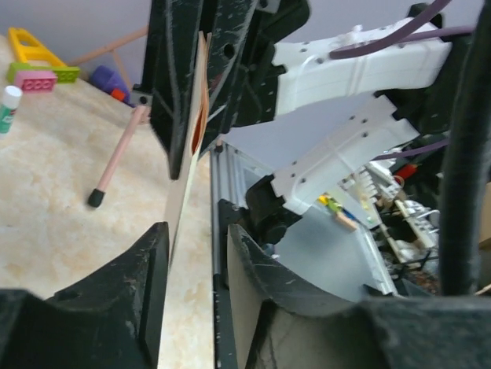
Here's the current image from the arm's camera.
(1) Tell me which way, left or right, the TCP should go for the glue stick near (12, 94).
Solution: left
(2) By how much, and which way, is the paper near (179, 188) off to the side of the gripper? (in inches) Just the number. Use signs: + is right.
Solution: -0.4
